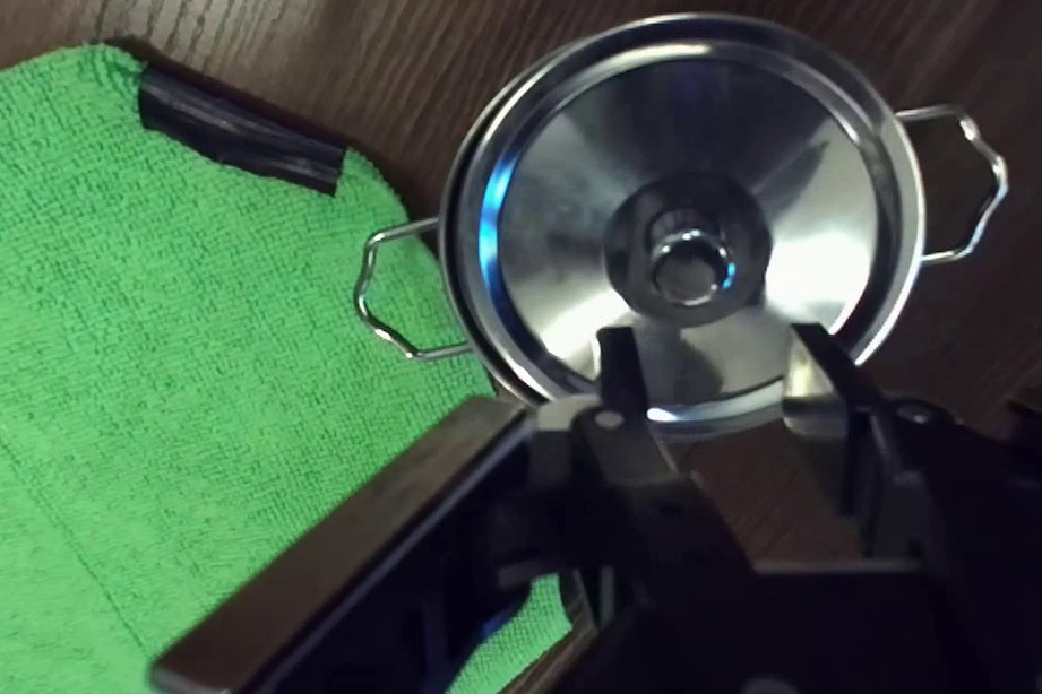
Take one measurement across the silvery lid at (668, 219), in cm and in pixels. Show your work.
Physical size ≈ 10.1 cm
Edges: (473, 126), (893, 327)
Apparent size = √((893 − 473)² + (327 − 126)²) = 466 px
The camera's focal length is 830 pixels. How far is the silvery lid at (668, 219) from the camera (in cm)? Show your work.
Distance from the camera = focal length × physical size ÷ apparent size = 830 × 10.1 ÷ 466 = 18.0 cm
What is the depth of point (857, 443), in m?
0.126
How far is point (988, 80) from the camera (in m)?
0.189
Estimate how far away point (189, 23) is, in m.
0.194
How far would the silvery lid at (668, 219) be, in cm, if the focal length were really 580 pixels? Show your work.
Distance from the camera = focal length × physical size ÷ apparent size = 580 × 10.1 ÷ 466 = 12.6 cm
